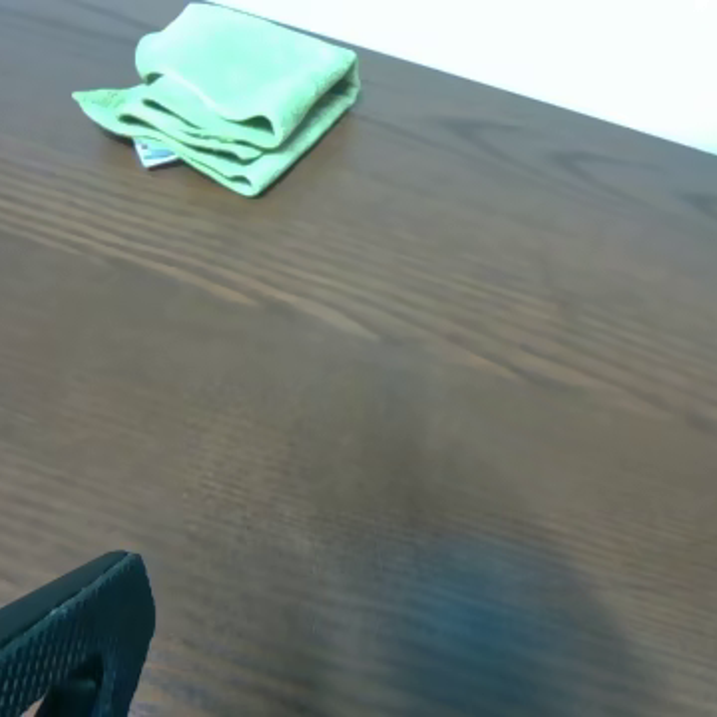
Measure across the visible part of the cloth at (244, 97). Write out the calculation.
Physical span: about 12.3 cm
Edge pixels: (138, 48), (322, 134)
Apparent span = sqrt((322 - 138)^2 + (134 - 48)^2) = 203 px
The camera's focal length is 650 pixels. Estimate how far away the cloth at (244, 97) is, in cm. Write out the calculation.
Depth = focal length * physical span / apparent span = 650 * 12.3 / 203 = 39.4 cm
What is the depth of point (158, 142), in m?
0.370
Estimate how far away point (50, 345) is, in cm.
27.3
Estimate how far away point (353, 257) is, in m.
0.360
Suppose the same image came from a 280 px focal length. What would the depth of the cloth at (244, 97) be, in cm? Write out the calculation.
Depth = focal length * physical span / apparent span = 280 * 12.3 / 203 = 17.0 cm
